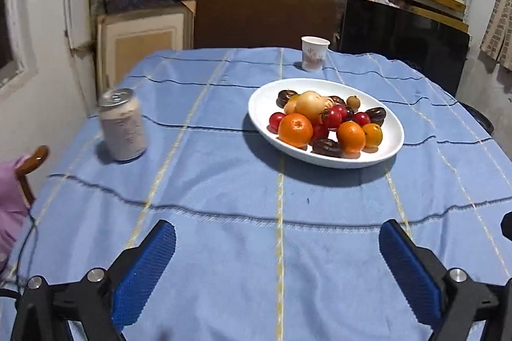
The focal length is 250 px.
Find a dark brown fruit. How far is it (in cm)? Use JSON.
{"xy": [324, 147], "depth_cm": 32.1}
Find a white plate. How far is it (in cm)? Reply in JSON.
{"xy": [263, 104], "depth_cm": 41.8}
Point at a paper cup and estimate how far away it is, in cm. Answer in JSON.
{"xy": [315, 47], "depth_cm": 57.6}
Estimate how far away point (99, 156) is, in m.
0.31
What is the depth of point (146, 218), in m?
0.25
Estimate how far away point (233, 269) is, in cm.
21.7
